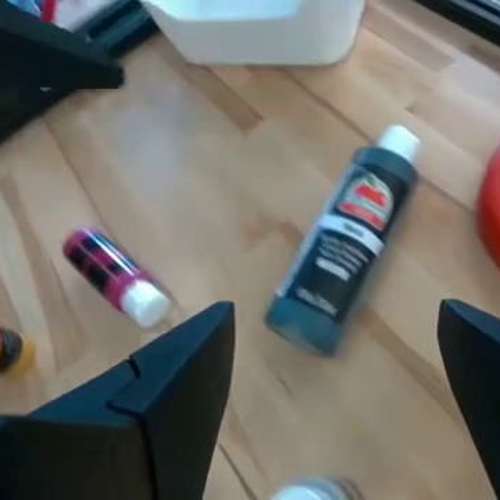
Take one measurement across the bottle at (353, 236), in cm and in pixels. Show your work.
Actual size ≈ 4.5 cm
Endpoints: (317, 219), (382, 250)
Size in pixels = sqrt((382 - 317)^2 + (250 - 219)^2) = 72 px
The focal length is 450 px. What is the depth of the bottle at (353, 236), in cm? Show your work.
Depth = focal length * actual size / size in pixels = 450 * 4.5 / 72 = 28.1 cm
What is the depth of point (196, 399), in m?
0.077
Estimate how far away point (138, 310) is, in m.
0.311
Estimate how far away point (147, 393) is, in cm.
6.3
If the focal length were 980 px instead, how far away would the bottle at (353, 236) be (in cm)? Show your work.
Depth = focal length * actual size / size in pixels = 980 * 4.5 / 72 = 61.2 cm
